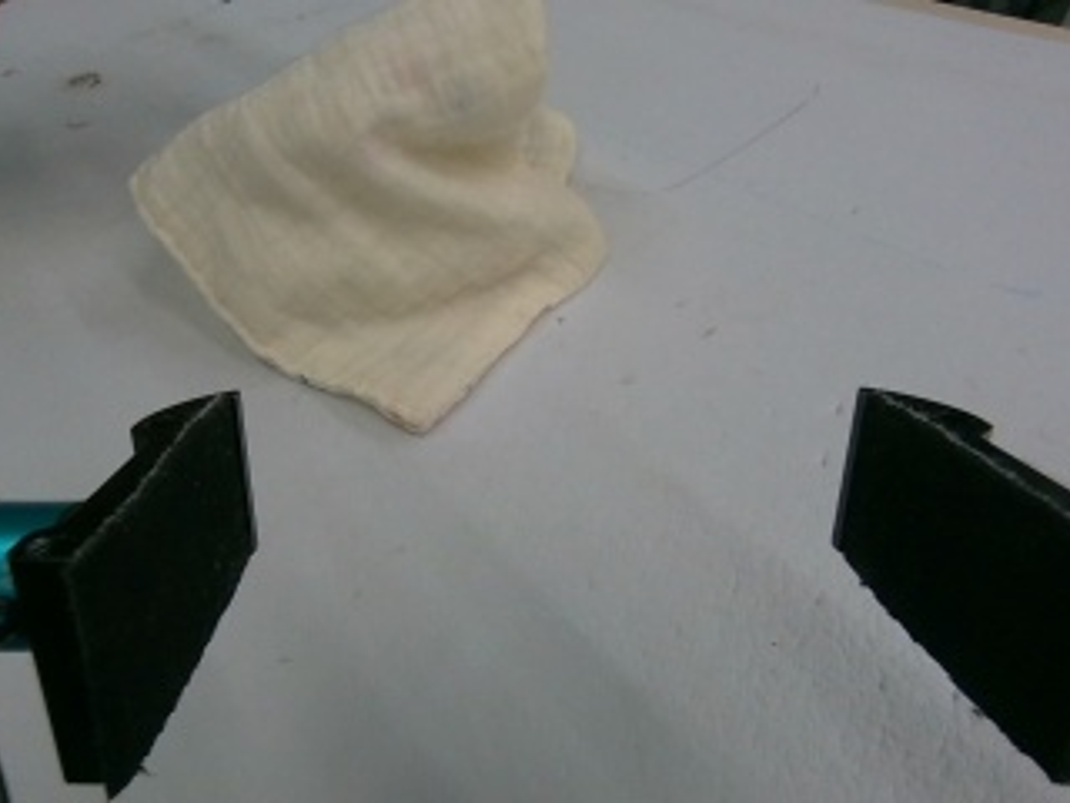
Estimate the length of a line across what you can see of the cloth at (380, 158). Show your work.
True span: about 10.3 cm
Opposite edges: (300, 60), (521, 333)
Apparent span = sqrt((521 - 300)^2 + (333 - 60)^2) = 351 px
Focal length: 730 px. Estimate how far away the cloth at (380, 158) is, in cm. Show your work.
Distance from the camera = focal length * true span / apparent span = 730 * 10.3 / 351 = 21.4 cm
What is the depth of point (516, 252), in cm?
22.9
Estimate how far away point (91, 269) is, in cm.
26.3
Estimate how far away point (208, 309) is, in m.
0.24
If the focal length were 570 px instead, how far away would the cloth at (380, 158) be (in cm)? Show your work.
Distance from the camera = focal length * true span / apparent span = 570 * 10.3 / 351 = 16.7 cm
